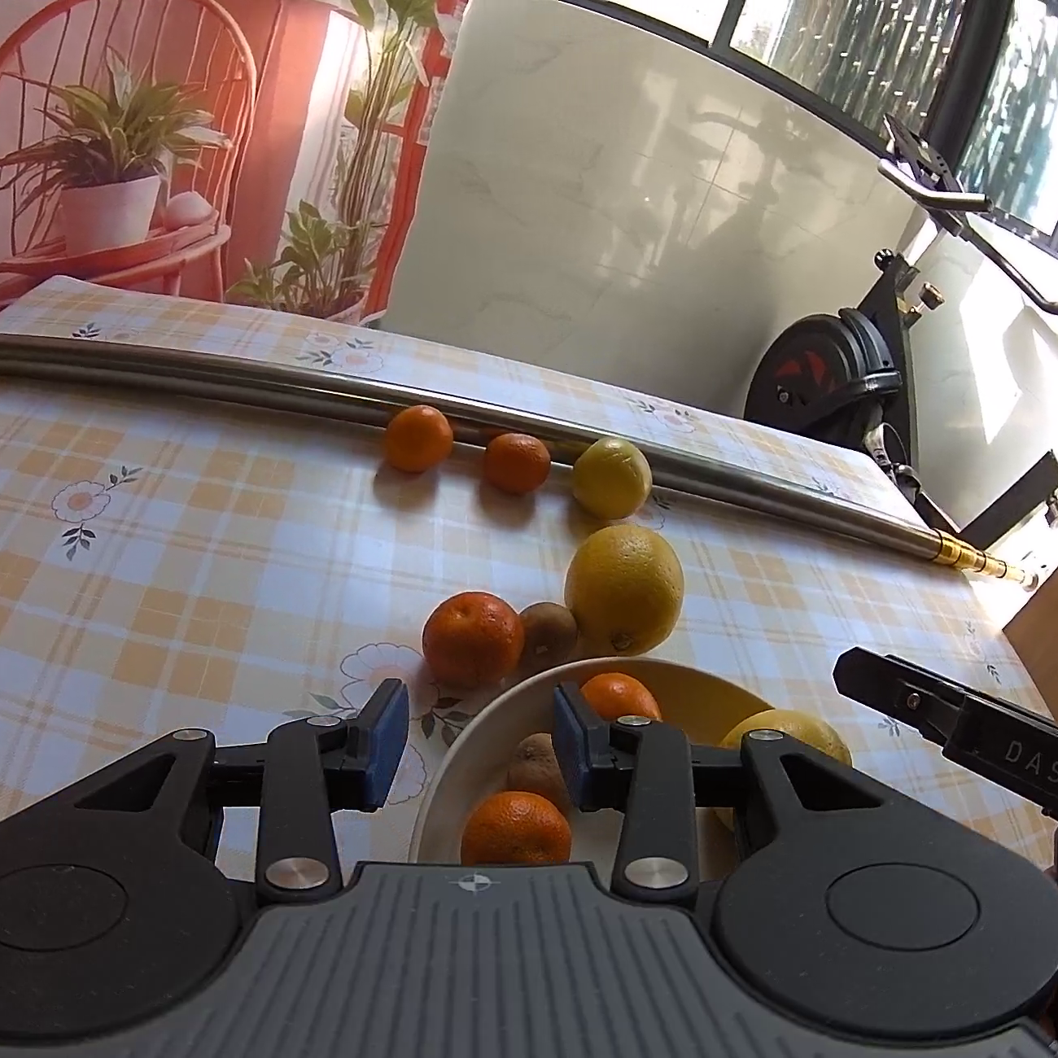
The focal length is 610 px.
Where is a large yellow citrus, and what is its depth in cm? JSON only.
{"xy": [625, 574], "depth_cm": 24.8}
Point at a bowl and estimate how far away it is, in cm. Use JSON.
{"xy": [701, 703], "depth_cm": 24.1}
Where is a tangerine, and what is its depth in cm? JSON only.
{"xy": [512, 828], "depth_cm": 16.6}
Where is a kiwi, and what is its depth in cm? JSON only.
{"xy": [548, 626], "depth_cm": 24.8}
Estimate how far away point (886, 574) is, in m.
0.409
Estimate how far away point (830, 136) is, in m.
1.063
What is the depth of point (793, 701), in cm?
28.4
